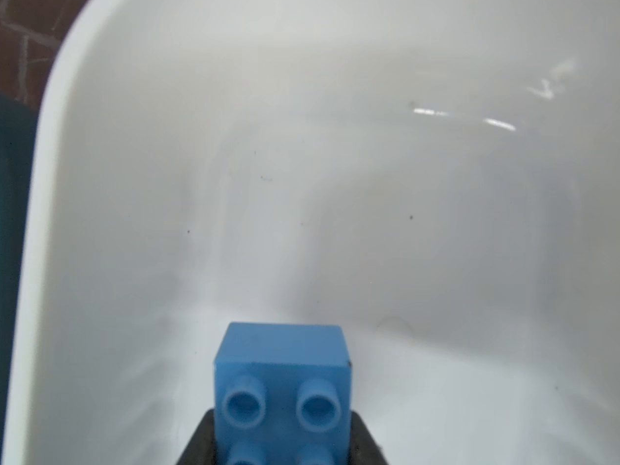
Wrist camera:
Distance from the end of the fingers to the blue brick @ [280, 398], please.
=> 2.5 centimeters
